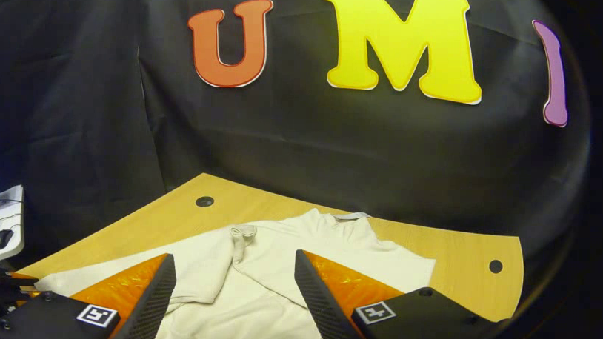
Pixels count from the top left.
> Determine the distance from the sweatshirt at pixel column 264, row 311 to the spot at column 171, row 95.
My estimate is 83.9 cm.
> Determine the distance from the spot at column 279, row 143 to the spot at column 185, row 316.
My estimate is 53.6 cm.
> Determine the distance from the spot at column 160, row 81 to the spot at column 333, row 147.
My estimate is 69.2 cm.
